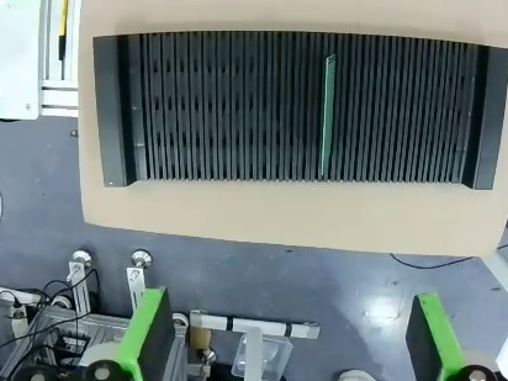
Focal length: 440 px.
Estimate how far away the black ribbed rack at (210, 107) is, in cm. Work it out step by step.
Actual span: about 17.7 cm
Opposite edges: (301, 180), (302, 32)
Span in the image = sqrt((302 - 301)^2 + (180 - 32)^2) = 148 px
Depth = focal length * actual span / span in the image = 440 * 17.7 / 148 = 52.6 cm
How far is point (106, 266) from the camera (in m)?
1.609
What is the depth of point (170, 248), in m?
1.587
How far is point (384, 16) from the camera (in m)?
0.492
